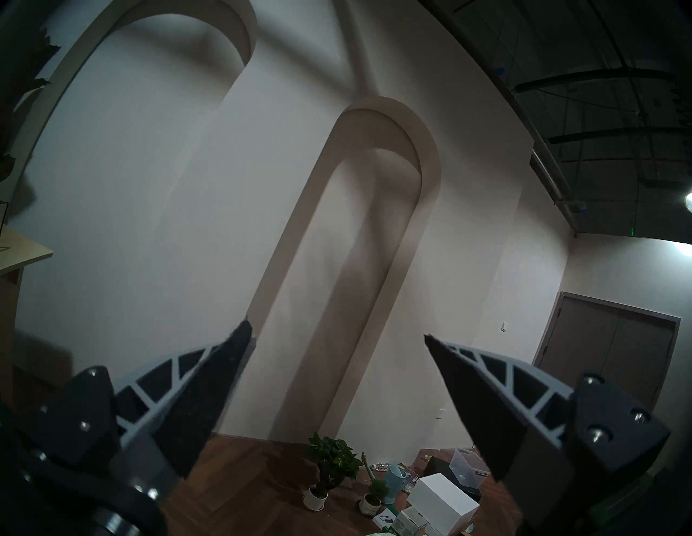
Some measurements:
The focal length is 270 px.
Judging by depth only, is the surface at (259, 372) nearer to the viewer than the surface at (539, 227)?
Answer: Yes.
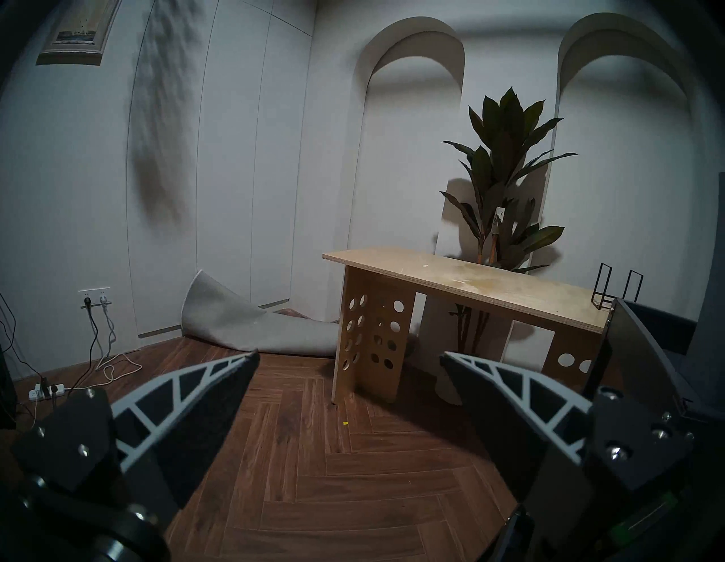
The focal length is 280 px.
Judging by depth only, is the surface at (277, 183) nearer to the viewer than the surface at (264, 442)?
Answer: No.
